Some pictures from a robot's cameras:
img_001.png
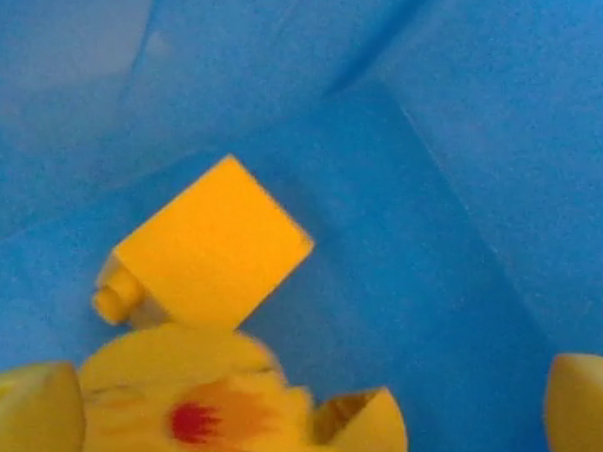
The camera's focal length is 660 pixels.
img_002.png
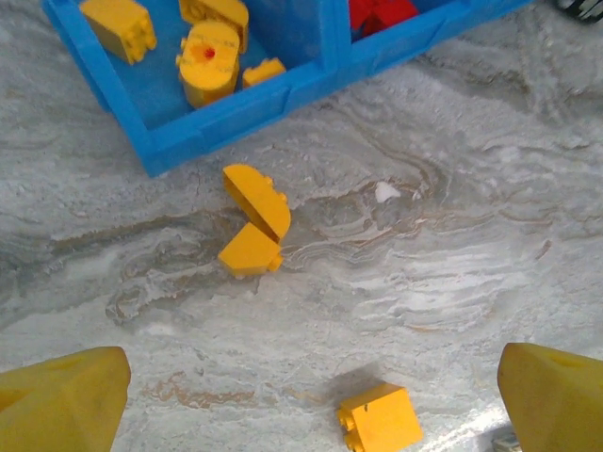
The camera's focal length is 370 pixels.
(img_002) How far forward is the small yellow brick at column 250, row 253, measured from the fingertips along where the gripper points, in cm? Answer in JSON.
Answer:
{"estimate_cm": 14.3}
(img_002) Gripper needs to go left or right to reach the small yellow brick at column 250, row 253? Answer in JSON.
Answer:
{"estimate": "left"}
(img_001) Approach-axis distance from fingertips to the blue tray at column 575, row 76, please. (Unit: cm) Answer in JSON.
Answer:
{"estimate_cm": 10.2}
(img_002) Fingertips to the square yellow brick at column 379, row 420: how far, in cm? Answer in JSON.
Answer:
{"estimate_cm": 16.4}
